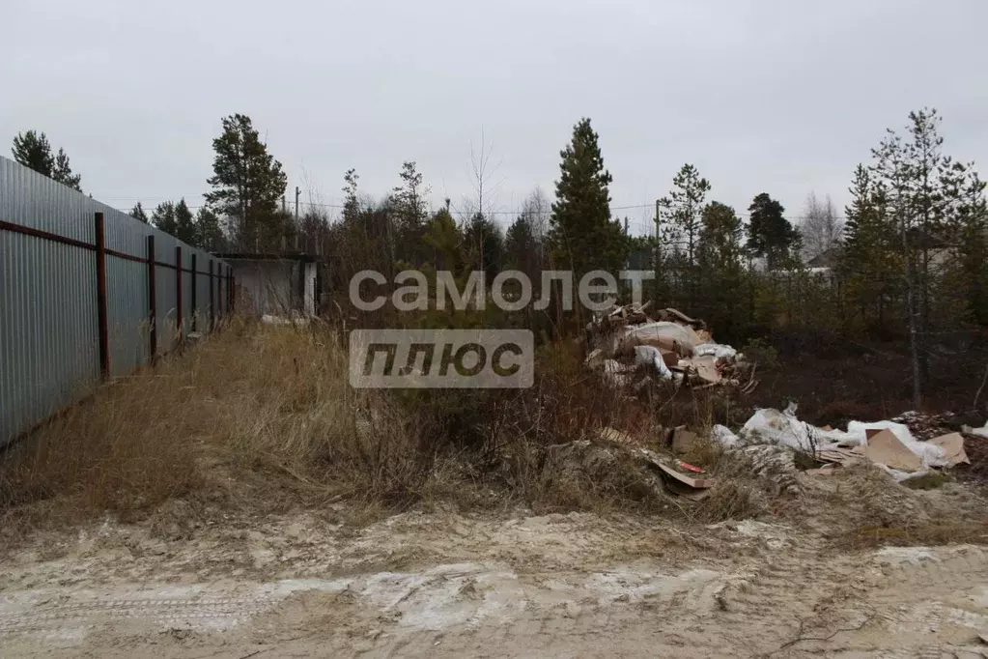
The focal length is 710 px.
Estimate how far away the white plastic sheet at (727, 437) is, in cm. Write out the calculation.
Edge pixels: (713, 426), (739, 446)
Actual size ≈ 30.7 cm
Size in pixels = √((739 − 713)² + (446 − 426)²) = 33 px
Distance = focal length × actual size / size in pixels = 710 × 30.7 / 33 = 660.5 cm
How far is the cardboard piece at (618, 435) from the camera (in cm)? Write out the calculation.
Edge pixels: (599, 431), (636, 441)
Actual size ≈ 31.0 cm
Size in pixels = √((636 − 599)² + (441 − 431)²) = 38 px
Distance = focal length × actual size / size in pixels = 710 × 31.0 / 38 = 579.2 cm
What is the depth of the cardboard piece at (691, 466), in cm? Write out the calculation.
Edge pixels: (674, 462), (704, 473)
Actual size ≈ 24.4 cm
Size in pixels = √((704 − 674)² + (473 − 462)²) = 32 px
Distance = focal length × actual size / size in pixels = 710 × 24.4 / 32 = 541.4 cm
